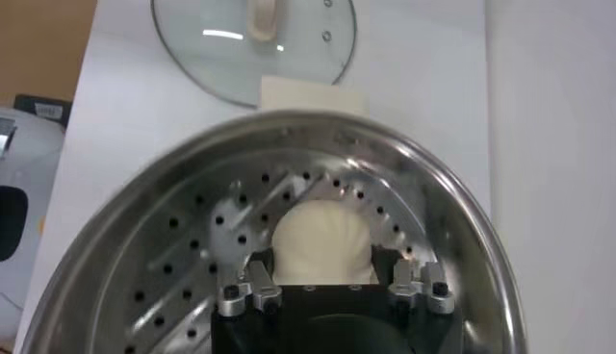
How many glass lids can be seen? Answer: There is one glass lid.
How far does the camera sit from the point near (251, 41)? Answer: about 434 mm
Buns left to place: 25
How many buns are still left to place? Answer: There are 25 buns left to place.
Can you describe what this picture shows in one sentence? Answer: A black and silver gripper holds a round, pale bun over a metal pan with holes in its base, with a glass lid lying on the white surface nearby.
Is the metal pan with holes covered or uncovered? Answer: The pan is uncovered.
